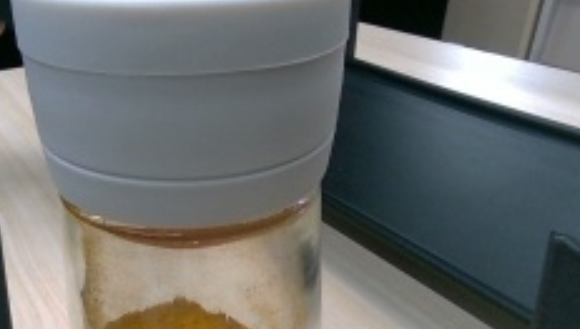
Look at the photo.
Prompt: Identify whichever of pixel column 11, row 202 and the jar at pixel column 187, row 217 lies farther from the camera.
Response: pixel column 11, row 202

Prompt: From the camera, how far is pixel column 277, row 74 in centimeters? Digits only.
Response: 9.0

Prompt: Find the depth of pixel column 561, row 199. Report lengths in centimeters. Digits only.
Response: 33.2

Prompt: What depth would a depth sensor at the camera report for pixel column 402, row 237 in centimeters? Digits only.
Response: 28.0

Prompt: How far does pixel column 370, row 222 lie from the point of view of this shot in centimeters? Digits only.
Response: 29.4

Prompt: The jar at pixel column 187, row 217 and pixel column 402, row 237: distance in centimeters? Digits only.
Response: 20.1

Prompt: Is it pixel column 51, row 257 or pixel column 500, row 119 that's farther from the camera?
Response: pixel column 500, row 119

